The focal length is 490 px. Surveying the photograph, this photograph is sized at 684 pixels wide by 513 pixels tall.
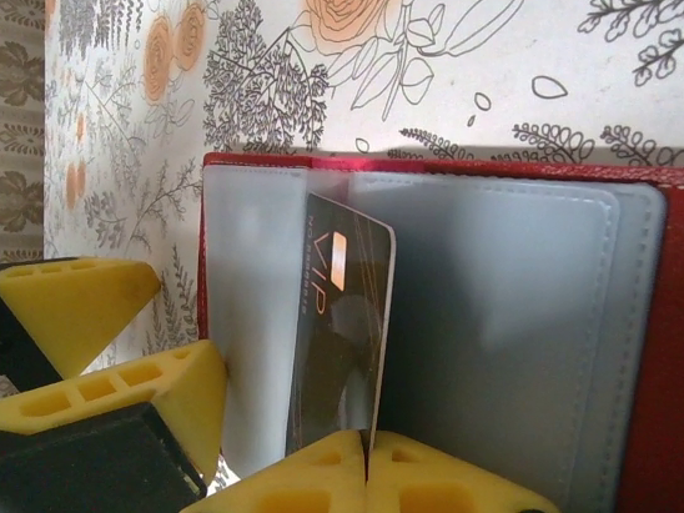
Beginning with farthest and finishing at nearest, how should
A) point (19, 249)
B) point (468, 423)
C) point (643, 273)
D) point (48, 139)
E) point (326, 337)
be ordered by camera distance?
point (19, 249) → point (48, 139) → point (326, 337) → point (468, 423) → point (643, 273)

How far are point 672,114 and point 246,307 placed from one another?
121 millimetres

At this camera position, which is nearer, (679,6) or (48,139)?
(679,6)

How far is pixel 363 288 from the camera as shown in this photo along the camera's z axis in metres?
0.093

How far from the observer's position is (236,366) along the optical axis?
0.158 meters

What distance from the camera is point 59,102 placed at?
0.446 metres

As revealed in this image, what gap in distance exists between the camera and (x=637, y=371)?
65 mm

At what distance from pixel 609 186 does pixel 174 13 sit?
0.697 feet

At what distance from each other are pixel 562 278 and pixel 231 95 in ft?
0.455

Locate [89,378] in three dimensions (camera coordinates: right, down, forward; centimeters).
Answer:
(-6.7, 3.3, 13.1)

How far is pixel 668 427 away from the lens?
0.205ft

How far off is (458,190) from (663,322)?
39 mm

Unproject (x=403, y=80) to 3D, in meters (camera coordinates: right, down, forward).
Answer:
(0.014, -0.039, 0.108)

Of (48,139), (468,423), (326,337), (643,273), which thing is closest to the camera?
(643,273)

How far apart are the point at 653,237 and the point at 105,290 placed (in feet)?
0.698

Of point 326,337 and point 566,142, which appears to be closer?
point 566,142

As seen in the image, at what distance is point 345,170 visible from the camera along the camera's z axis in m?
0.117

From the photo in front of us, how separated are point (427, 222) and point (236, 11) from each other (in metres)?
0.123

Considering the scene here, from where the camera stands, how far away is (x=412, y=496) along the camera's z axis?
0.070m

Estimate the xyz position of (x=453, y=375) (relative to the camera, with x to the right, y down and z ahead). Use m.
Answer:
(0.021, 0.022, 0.090)

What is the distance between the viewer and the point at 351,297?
100 mm

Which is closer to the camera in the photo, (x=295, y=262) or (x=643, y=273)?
(x=643, y=273)

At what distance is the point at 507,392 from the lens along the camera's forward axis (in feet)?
0.266
